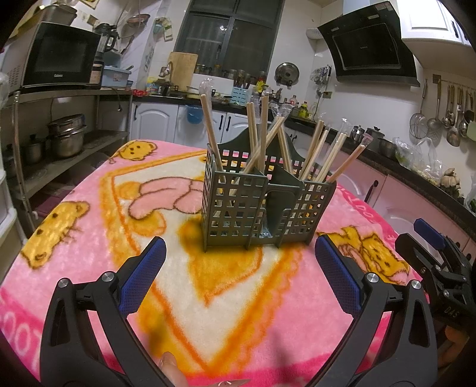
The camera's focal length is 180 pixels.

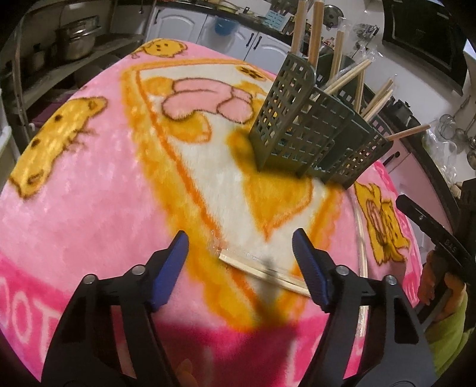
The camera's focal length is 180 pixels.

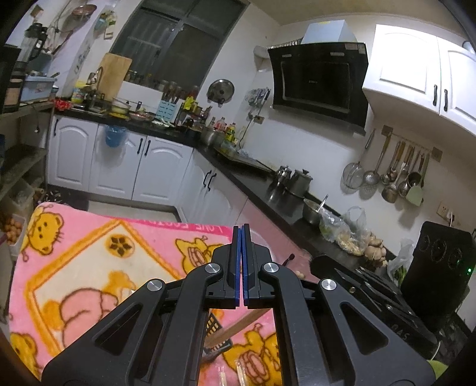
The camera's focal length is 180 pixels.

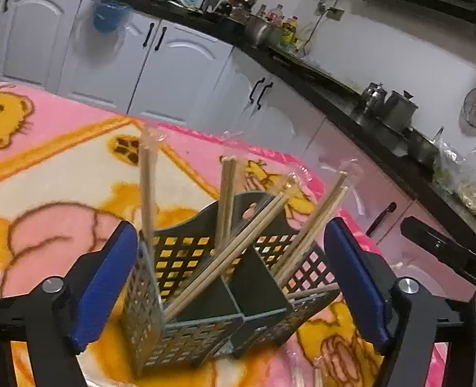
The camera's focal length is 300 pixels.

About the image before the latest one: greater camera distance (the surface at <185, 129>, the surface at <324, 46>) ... the surface at <185, 129>
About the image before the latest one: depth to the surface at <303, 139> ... 132.2cm
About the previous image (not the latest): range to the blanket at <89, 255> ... 32.9cm
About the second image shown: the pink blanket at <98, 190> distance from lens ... 11.5cm
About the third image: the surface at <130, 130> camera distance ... 114.2cm
